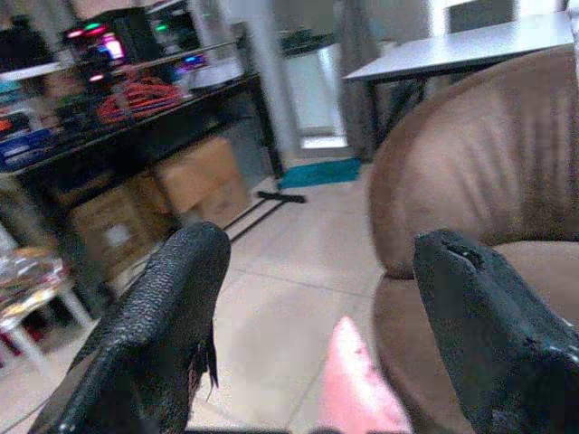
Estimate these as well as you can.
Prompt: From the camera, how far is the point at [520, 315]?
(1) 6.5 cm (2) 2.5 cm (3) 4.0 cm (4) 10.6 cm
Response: 1

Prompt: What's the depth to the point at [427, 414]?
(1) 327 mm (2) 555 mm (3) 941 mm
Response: 2

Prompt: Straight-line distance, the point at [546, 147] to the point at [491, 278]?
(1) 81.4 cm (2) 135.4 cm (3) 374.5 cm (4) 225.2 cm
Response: 1

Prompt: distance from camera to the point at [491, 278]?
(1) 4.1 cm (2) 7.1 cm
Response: 2

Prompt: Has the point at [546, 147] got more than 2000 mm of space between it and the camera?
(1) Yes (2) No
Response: 2

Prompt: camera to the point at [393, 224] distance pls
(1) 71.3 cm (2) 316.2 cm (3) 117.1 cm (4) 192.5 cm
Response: 1

